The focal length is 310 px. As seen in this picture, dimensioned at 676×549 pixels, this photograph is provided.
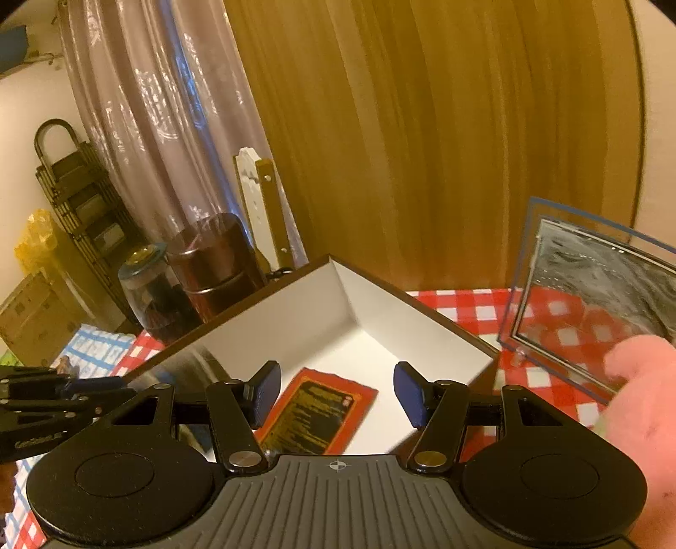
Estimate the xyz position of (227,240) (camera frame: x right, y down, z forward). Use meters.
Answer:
(-0.128, -0.061, 0.352)

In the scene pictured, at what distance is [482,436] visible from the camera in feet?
0.842

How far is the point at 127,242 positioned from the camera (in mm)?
1894

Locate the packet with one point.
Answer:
(317,414)

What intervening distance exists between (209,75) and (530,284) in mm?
1465

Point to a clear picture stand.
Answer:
[592,296]

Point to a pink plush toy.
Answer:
(642, 401)

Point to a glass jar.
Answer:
(148, 296)

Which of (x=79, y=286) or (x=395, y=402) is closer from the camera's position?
(x=395, y=402)

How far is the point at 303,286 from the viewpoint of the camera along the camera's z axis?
0.383 m

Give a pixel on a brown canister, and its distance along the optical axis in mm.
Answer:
(216,266), 356 mm

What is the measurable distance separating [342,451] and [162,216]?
1.896 m

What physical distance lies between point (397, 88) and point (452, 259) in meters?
0.238

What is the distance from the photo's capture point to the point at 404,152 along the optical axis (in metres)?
0.345

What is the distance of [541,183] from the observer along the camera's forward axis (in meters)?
0.309

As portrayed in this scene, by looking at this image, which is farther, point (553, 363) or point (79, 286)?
point (79, 286)

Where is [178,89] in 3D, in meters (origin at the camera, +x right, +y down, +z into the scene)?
(-0.742, -0.947, 1.111)

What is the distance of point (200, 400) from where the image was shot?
8.4 cm

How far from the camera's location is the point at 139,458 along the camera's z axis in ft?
0.162

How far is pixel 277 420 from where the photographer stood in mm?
341

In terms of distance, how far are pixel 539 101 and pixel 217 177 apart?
56.99 inches
